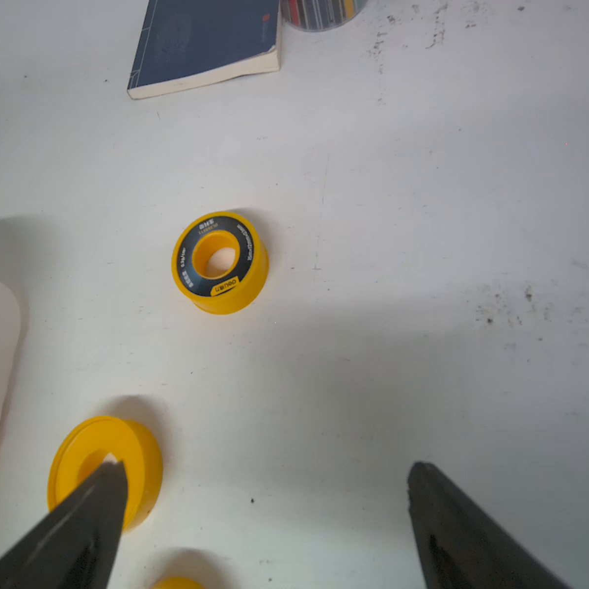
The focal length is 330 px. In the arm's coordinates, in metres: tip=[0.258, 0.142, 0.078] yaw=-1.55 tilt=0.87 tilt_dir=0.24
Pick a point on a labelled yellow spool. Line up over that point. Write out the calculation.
Labelled yellow spool: pixel (222, 293)
Spot straight below the gripper: (298, 461)
Error right in the image ≈ -0.037 m
Error up in the image ≈ 0.079 m
Image right, in the arm's axes = (cos(yaw), sin(yaw)) = (cos(-1.55), sin(-1.55)) = (0.021, -1.000)
Image up, in the arm's axes = (-sin(yaw), cos(yaw)) = (1.000, 0.021)
Move = error right × image right + error up × image up = -0.037 × (0.021, -1.000) + 0.079 × (1.000, 0.021) = (0.078, 0.039) m
Target = tip + move = (0.258, 0.142) + (0.078, 0.039) = (0.336, 0.181) m
Length of the move = √(0.078² + 0.039²) = 0.087 m
Lined up to begin with (within 0.02 m)? 0.087 ≥ 0.02, so no
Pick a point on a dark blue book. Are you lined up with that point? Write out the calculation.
Dark blue book: pixel (205, 41)
Spot straight below the gripper: (298, 461)
Error right in the image ≈ -0.066 m
Error up in the image ≈ 0.292 m
Image right, in the arm's axes = (cos(yaw), sin(yaw)) = (cos(-1.55), sin(-1.55)) = (0.021, -1.000)
Image up, in the arm's axes = (-sin(yaw), cos(yaw)) = (1.000, 0.021)
Move = error right × image right + error up × image up = -0.066 × (0.021, -1.000) + 0.292 × (1.000, 0.021) = (0.291, 0.072) m
Target = tip + move = (0.258, 0.142) + (0.291, 0.072) = (0.549, 0.214) m
Length of the move = √(0.291² + 0.072²) = 0.300 m
Lined up (within 0.02 m)? 0.300 ≥ 0.02, so no
